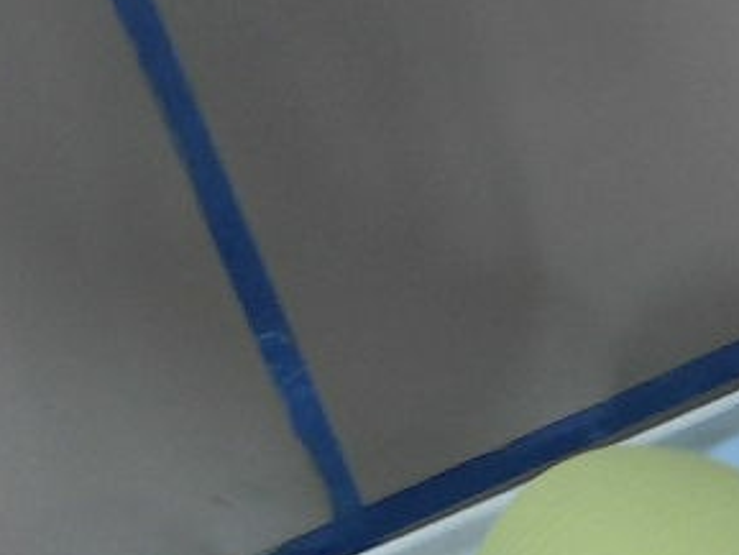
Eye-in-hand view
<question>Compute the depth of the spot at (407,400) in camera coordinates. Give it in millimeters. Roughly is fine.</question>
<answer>328</answer>
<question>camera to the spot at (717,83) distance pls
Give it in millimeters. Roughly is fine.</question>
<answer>335</answer>
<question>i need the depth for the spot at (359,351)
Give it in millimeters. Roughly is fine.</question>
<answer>327</answer>
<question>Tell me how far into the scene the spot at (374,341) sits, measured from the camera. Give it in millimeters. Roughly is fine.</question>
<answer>327</answer>
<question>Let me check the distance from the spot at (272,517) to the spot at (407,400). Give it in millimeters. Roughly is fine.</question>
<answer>49</answer>
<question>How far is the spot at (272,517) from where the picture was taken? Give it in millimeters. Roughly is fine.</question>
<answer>324</answer>
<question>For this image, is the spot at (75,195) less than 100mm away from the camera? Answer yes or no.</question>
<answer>No</answer>
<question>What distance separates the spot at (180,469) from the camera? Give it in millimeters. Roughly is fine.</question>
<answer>322</answer>
